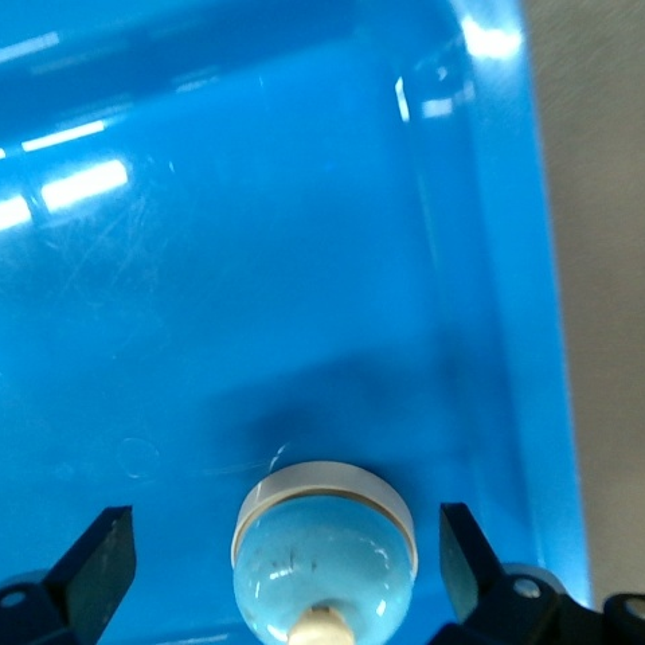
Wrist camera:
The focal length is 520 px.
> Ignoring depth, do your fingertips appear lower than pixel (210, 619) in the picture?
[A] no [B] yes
[A] no
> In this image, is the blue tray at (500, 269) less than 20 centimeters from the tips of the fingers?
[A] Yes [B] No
[A] Yes
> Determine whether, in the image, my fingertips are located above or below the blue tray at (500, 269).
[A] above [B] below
[B] below
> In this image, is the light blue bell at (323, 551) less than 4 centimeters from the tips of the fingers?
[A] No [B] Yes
[B] Yes
